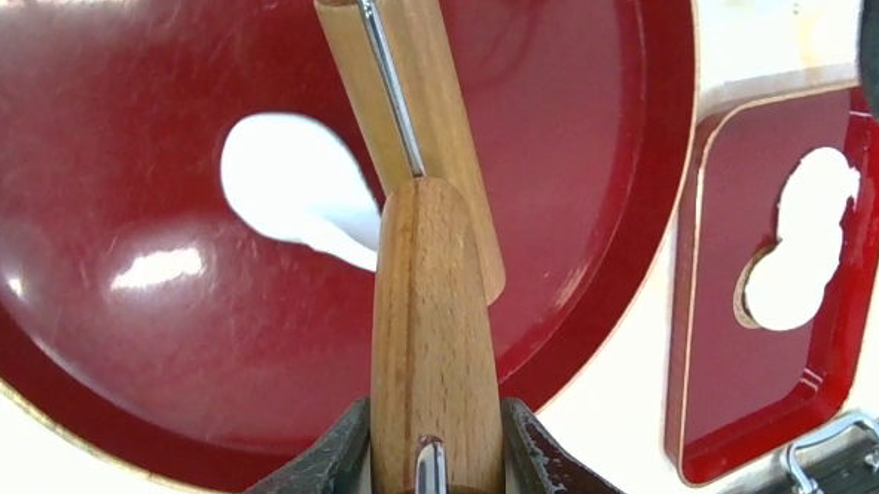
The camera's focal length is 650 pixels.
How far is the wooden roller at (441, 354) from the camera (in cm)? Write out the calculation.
Actual size: about 2.5 cm
Endpoints: (372, 354), (493, 354)
Size in the image = 493 - 372 = 121 px
Distance = focal length * actual size / size in the image = 650 * 2.5 / 121 = 13.4 cm
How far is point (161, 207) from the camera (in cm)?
22.9
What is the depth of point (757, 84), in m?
0.342
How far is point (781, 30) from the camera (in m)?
0.336
